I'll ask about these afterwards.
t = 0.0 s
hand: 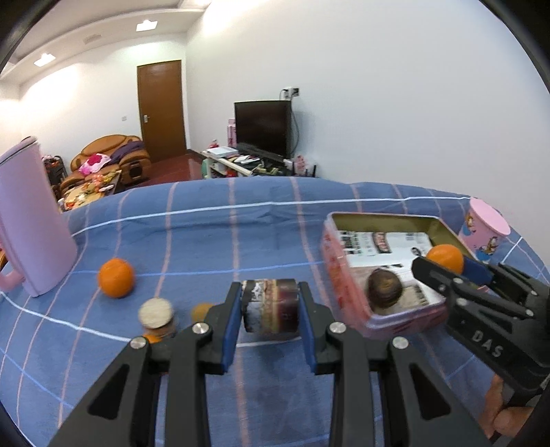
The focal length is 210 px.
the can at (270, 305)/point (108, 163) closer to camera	can at (270, 305)
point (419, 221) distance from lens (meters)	0.258
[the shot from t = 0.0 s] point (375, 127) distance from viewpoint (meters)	0.970
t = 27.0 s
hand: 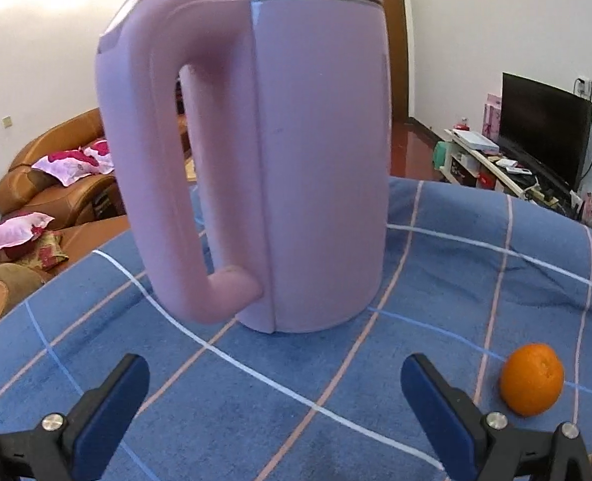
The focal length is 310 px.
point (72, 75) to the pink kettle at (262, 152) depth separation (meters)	1.631
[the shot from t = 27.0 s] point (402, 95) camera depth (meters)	3.625
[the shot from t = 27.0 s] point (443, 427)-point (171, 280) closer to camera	point (443, 427)
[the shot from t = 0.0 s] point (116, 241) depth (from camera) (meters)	0.255
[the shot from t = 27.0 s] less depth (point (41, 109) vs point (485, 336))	point (485, 336)
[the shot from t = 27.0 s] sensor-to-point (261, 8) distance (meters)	0.100
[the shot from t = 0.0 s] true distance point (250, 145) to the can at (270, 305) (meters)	1.879
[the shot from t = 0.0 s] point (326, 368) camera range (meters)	0.065
